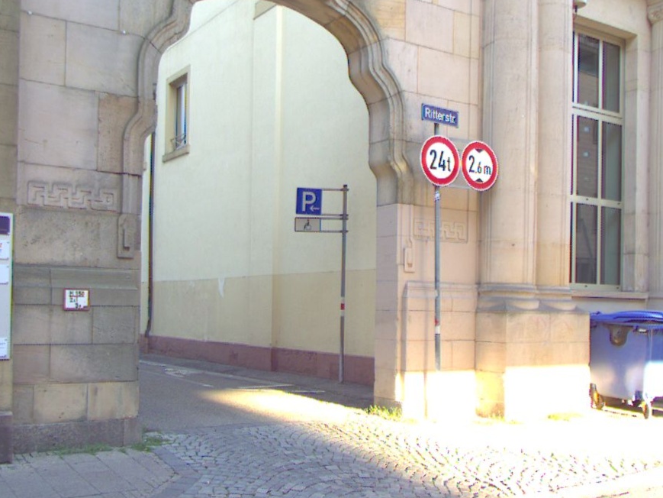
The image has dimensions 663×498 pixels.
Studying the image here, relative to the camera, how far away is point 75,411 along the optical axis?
6.81m

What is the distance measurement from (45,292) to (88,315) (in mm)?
457

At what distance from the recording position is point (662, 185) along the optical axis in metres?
12.1

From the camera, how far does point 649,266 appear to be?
12.1 metres

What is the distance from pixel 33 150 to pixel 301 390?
545cm

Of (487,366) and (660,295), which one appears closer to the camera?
(487,366)

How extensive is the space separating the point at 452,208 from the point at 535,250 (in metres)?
1.27

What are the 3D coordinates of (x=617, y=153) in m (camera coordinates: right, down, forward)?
(4.41, -1.41, 12.36)

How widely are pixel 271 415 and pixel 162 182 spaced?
10.9 m

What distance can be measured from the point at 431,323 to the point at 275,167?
19.2 feet

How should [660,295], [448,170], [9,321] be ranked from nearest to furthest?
1. [9,321]
2. [448,170]
3. [660,295]

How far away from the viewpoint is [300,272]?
1317 centimetres

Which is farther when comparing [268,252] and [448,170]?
[268,252]

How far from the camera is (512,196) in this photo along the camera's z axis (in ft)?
32.3

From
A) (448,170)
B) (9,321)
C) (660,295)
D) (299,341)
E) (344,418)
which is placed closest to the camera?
(9,321)

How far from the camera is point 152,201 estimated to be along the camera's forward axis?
1865 cm

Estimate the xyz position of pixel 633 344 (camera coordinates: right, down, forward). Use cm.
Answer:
(393, 122, 1030)

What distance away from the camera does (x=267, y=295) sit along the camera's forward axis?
1384 cm

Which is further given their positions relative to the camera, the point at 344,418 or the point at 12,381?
the point at 344,418

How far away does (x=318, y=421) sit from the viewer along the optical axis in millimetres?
8409

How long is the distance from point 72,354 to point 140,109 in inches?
94.5

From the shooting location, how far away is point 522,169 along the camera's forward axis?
32.6ft

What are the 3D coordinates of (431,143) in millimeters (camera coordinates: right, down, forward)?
(1183, -1208, 9362)
